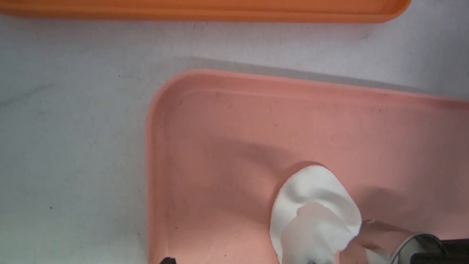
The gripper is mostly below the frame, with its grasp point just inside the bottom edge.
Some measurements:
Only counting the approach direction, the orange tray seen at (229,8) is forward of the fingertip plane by 86 millimetres.
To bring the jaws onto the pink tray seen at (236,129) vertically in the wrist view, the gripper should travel 48 millimetres up.
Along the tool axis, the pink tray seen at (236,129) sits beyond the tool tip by 59 millimetres.
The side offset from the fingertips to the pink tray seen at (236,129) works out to 9 millimetres to the right.
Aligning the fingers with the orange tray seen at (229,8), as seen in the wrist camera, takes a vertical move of 116 millimetres up.
